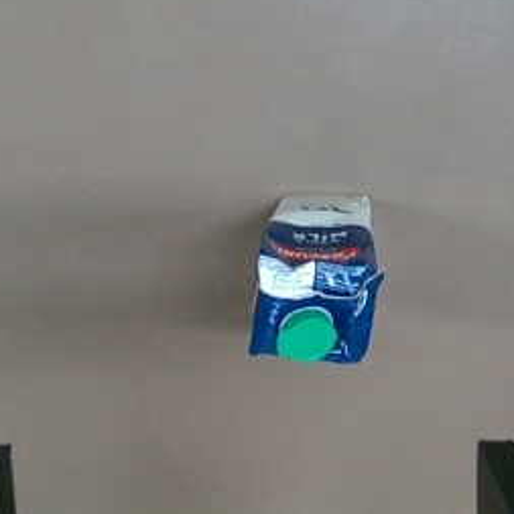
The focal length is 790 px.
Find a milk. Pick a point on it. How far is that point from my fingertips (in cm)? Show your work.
Where the fingertips would meet: at (245, 456), depth ≈ 16.4 cm
Milk: at (317, 283), depth ≈ 44.9 cm
Forward = object depth - fingertip depth = 44.9 - 16.4 = 28.5 cm
Right of the fingertips ≈ 2.2 cm
Down from the fingertips ≈ 0.5 cm
Straight-line distance = sqrt(forward^2 + right^2 + down^2) = sqrt(28.5^2 + 2.2^2 + 0.5^2) = 28.6 cm
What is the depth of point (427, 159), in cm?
63.7
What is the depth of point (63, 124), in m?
0.65
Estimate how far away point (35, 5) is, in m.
0.63
